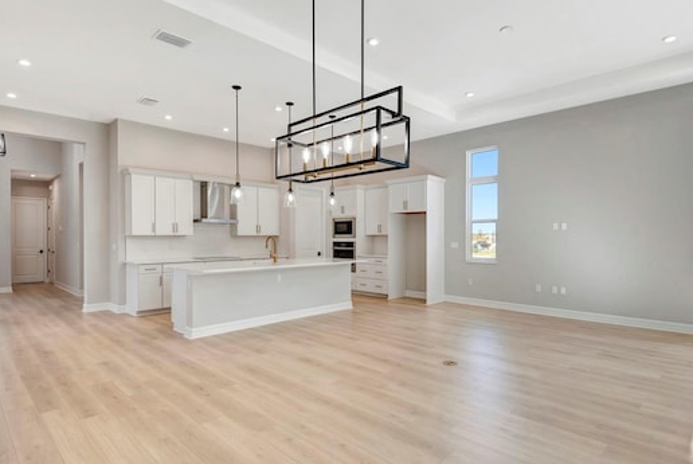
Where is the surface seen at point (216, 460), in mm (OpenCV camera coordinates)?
(-726, 1280, 2169)

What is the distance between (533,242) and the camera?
21.2 feet

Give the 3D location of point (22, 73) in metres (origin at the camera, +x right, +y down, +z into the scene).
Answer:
(-3.89, -1.90, 4.71)

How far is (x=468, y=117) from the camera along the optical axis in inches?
263

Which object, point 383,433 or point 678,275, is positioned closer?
point 383,433

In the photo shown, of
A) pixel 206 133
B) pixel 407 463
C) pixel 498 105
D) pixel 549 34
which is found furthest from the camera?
pixel 206 133

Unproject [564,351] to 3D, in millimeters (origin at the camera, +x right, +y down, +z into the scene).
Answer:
(2375, 1302, 4200)

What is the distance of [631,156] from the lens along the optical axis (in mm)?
5487

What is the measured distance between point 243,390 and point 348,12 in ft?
11.7

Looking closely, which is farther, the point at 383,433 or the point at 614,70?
the point at 614,70

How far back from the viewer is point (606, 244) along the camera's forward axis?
5718 millimetres

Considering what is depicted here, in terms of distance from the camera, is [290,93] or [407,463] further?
[290,93]

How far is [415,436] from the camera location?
2423 millimetres

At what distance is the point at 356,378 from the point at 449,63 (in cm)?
392

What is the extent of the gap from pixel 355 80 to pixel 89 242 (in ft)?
17.2

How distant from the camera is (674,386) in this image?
127 inches

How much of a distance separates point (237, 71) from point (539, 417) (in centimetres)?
457

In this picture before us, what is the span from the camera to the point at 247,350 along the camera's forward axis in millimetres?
4303

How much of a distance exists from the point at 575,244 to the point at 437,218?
238 cm

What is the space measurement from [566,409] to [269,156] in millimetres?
7447

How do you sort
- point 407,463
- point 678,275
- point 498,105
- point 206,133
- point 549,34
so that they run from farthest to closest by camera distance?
point 206,133 > point 498,105 > point 678,275 > point 549,34 > point 407,463

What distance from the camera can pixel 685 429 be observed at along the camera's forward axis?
2500mm

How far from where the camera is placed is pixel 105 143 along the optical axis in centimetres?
684
